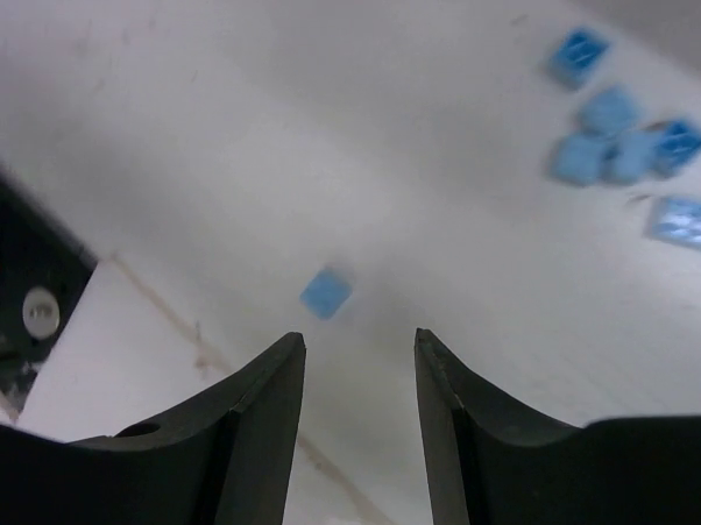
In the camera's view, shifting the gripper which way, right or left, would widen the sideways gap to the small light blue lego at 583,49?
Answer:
left
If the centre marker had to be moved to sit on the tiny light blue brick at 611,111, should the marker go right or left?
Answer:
right
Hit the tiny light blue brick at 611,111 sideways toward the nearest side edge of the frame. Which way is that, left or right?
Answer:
right
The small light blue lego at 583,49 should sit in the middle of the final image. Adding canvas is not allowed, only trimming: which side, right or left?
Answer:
left
